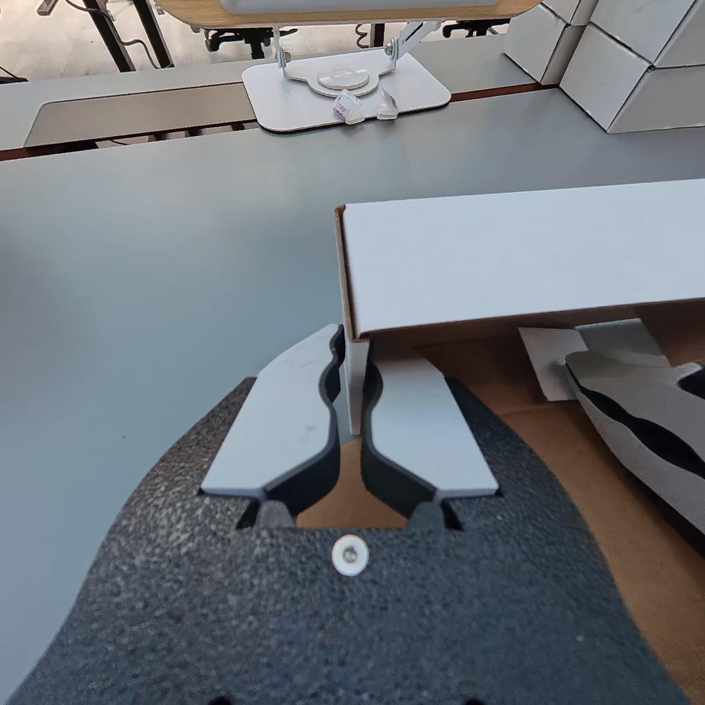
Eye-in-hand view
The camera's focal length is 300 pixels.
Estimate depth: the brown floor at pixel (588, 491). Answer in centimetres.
15.0 centimetres
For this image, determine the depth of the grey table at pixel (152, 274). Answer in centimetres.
21.8 centimetres
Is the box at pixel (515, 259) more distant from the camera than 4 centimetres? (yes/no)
Yes
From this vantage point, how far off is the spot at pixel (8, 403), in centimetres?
17.1 centimetres
